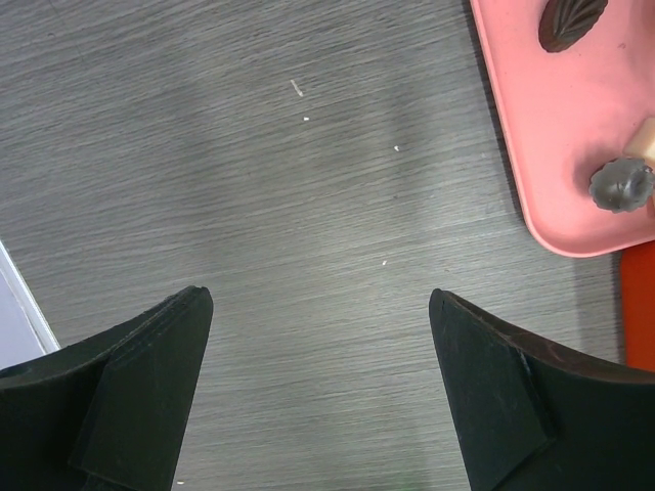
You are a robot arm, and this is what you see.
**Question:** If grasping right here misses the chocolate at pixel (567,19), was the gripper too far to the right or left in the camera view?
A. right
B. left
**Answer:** B

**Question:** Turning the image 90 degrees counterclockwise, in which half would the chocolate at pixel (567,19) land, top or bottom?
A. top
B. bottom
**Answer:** A

